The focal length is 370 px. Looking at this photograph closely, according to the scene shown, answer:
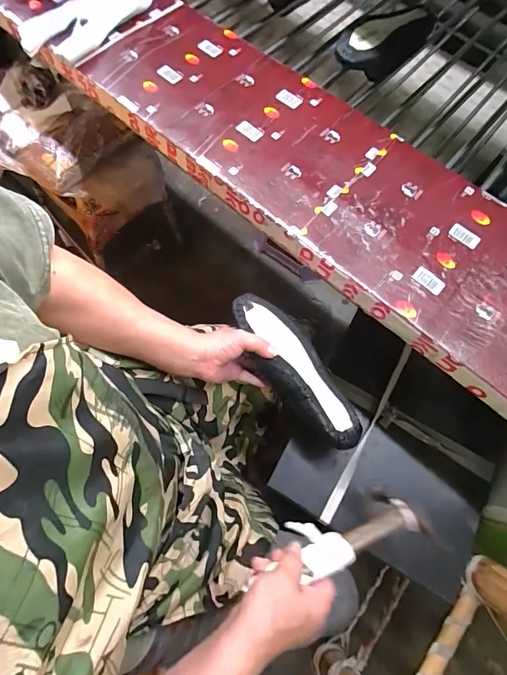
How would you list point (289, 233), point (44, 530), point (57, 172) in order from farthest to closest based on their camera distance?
point (57, 172)
point (289, 233)
point (44, 530)

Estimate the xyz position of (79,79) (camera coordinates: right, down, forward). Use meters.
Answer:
(-0.294, -0.437, 0.585)

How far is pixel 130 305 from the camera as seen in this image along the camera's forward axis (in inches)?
18.32

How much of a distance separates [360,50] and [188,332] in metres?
0.526

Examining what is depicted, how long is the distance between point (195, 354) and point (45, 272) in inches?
8.55

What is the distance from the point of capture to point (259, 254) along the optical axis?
52.58 inches

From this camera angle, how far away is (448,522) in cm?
58.5

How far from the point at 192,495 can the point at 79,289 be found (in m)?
0.298

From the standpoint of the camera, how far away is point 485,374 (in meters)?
0.453

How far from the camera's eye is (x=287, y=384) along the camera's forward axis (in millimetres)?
566

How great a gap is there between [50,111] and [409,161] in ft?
2.417

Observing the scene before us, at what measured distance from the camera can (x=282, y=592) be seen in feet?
1.290

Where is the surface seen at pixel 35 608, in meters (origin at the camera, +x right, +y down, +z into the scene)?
(-0.113, 0.139, 0.198)

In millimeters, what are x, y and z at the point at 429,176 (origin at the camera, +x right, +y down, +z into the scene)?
(257, -238, 536)

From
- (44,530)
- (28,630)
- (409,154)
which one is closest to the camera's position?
(28,630)

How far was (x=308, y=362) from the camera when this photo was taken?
0.560 meters

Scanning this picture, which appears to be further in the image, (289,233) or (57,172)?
(57,172)

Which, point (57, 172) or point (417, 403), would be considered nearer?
point (417, 403)

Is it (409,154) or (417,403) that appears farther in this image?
(417,403)

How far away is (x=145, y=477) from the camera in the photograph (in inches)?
13.00

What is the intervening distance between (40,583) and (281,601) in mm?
266

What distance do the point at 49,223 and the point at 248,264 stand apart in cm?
91.7

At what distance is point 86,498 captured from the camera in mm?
256
